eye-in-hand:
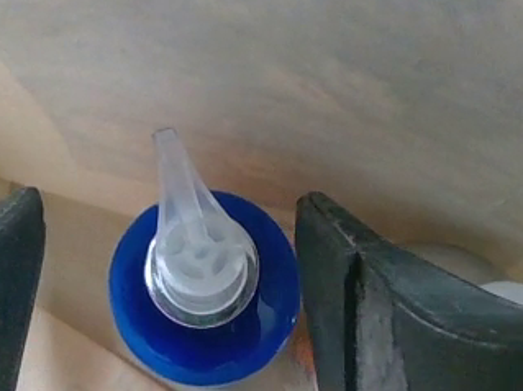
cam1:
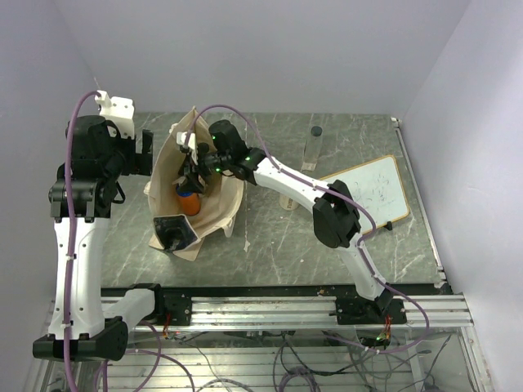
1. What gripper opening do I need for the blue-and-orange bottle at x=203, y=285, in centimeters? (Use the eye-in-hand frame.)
5 cm
